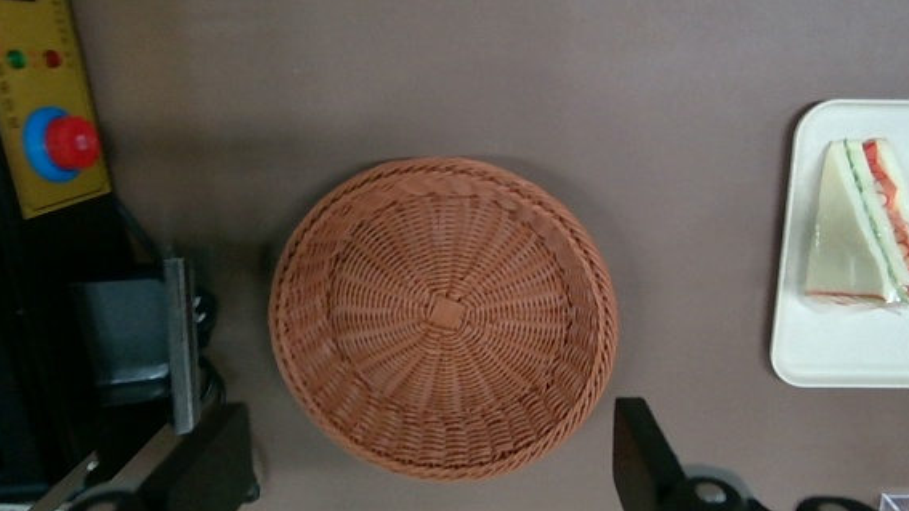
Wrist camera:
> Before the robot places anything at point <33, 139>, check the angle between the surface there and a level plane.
about 85°
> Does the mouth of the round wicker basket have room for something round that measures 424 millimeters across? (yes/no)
no
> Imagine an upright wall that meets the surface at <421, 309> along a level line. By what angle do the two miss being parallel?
about 86°
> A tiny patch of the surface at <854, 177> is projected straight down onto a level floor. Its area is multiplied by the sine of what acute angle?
about 87°
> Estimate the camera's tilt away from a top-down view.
about 20°
